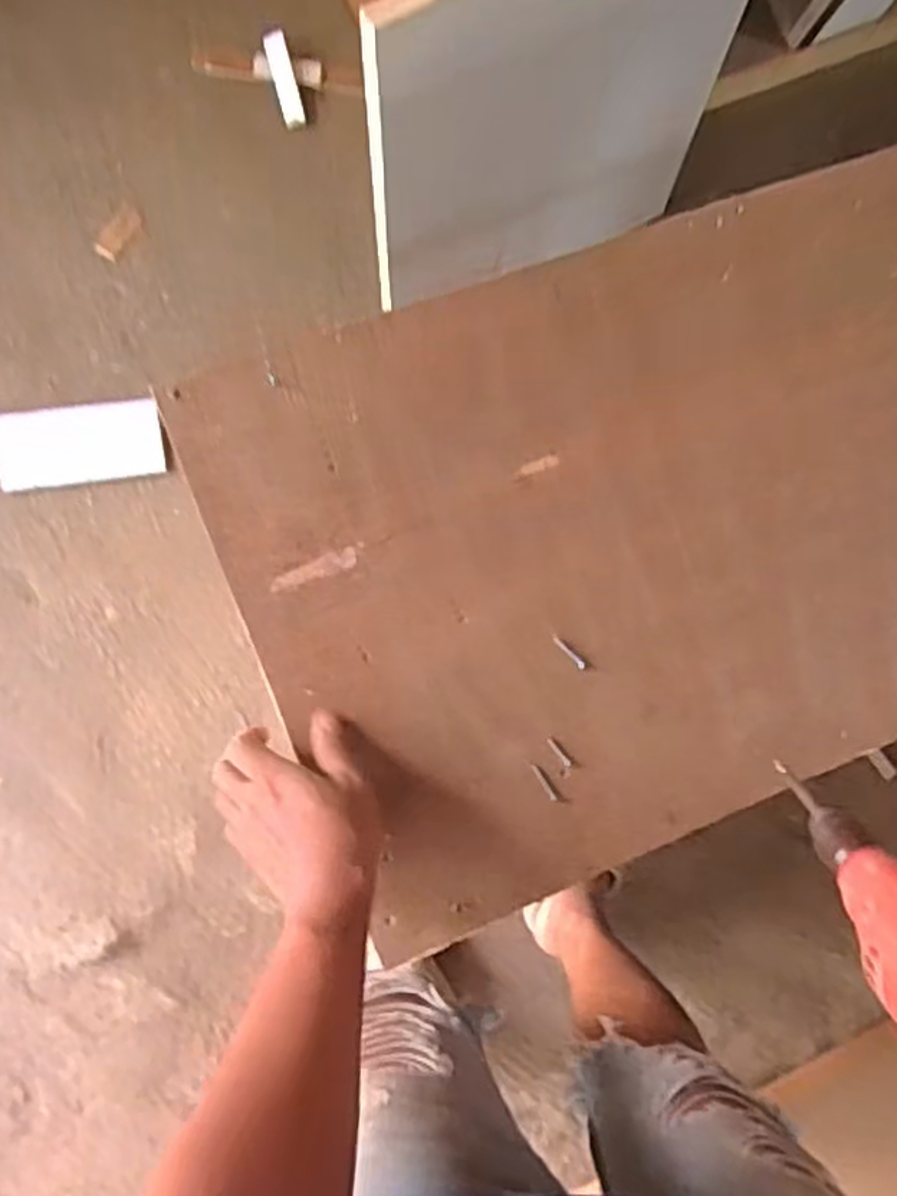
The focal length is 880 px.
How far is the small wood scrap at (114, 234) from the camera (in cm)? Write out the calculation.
Edges: (137, 210), (99, 256)
True size ≈ 8.4 cm
Size in pixels = √((137 - 99)² + (256 - 210)²) = 60 px
Distance = focal length · true size / size in pixels = 880 · 8.4 / 60 = 123.2 cm
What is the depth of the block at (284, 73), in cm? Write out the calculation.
Edges: (271, 31), (297, 129)
True size ≈ 14.5 cm
Size in pixels = √((297 - 271)² + (129 - 31)²) = 101 px
Distance = focal length · true size / size in pixels = 880 · 14.5 / 101 = 126.3 cm
